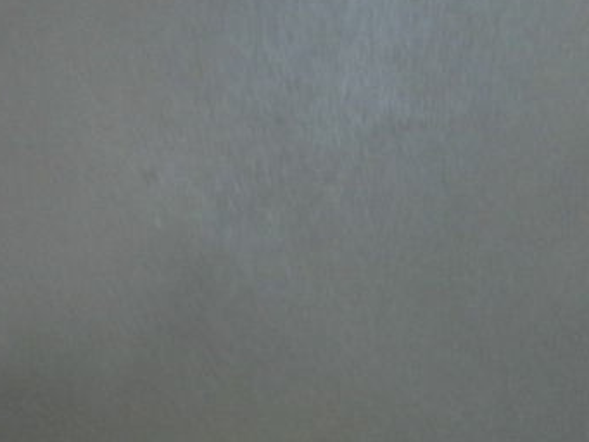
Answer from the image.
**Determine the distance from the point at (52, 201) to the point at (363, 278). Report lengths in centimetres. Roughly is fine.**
8 centimetres

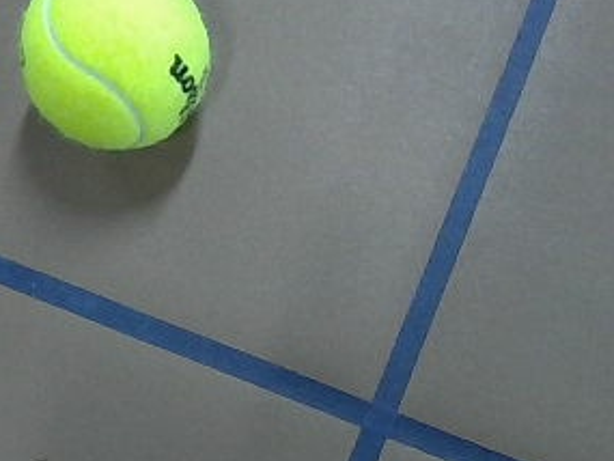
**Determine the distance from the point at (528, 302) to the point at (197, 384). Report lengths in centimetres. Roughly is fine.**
13 centimetres

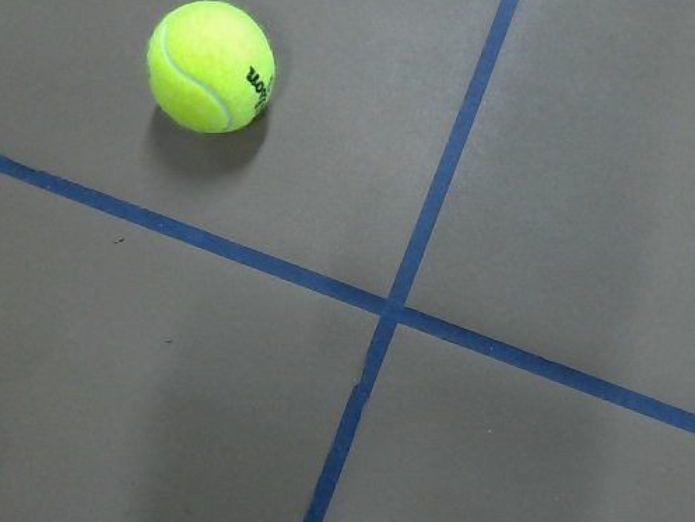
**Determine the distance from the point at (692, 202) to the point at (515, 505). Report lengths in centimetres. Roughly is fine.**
20 centimetres

